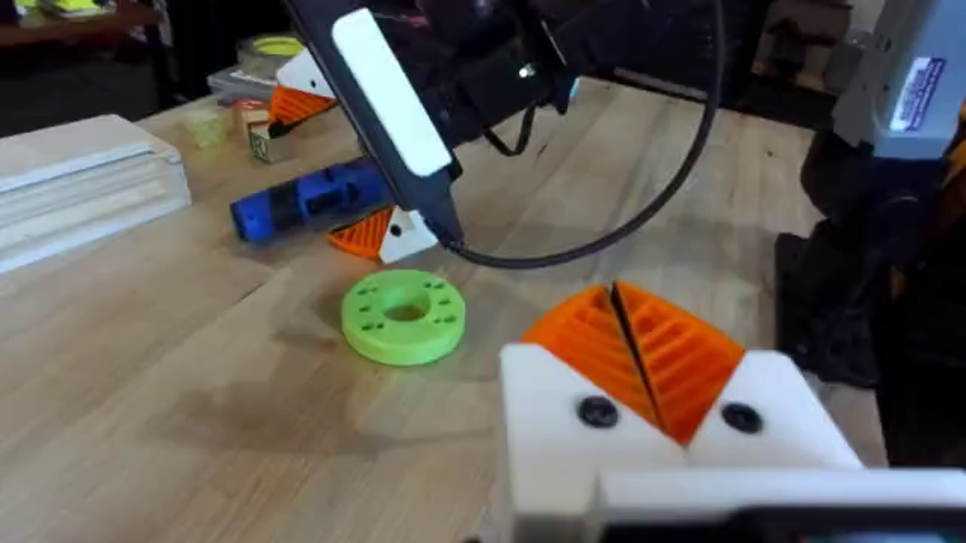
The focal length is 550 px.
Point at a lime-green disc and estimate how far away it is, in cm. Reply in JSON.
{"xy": [403, 308], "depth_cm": 41.1}
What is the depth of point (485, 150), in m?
0.664
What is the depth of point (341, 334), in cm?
39.2
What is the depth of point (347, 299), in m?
0.393
